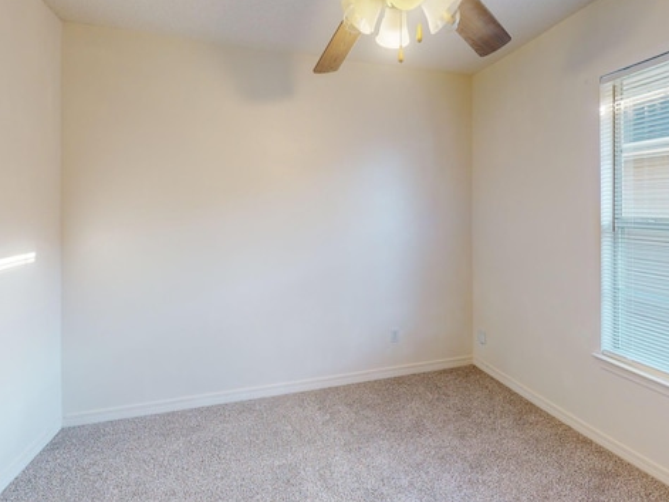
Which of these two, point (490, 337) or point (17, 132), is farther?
point (490, 337)

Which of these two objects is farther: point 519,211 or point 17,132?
point 519,211

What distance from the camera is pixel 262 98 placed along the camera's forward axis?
2614mm

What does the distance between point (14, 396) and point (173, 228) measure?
4.06ft

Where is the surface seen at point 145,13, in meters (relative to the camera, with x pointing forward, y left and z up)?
(2.17, 1.15, 1.44)

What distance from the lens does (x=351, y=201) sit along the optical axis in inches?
112

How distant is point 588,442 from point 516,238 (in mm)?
1391

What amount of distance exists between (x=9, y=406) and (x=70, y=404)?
0.56m

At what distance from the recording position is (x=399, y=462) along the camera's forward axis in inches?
76.2

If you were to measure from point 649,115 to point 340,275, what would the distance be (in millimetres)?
2109

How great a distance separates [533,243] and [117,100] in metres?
3.04

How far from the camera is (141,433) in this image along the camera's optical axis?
2.26m

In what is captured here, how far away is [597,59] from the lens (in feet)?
6.69

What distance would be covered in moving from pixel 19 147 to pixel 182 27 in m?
1.21

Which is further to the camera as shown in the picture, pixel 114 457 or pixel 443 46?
pixel 443 46

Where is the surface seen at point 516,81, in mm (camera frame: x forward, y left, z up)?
(2634, -1371, 1272)

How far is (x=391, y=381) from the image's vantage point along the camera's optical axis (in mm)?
2911

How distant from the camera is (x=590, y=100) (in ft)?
6.84

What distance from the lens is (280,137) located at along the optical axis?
8.72 ft

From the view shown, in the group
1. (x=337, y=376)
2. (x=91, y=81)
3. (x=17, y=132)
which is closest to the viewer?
(x=17, y=132)

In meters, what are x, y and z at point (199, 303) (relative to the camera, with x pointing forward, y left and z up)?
(2.56, 0.97, -0.38)

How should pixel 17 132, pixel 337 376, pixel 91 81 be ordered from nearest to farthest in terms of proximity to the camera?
pixel 17 132 < pixel 91 81 < pixel 337 376

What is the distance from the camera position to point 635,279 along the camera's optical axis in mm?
1925
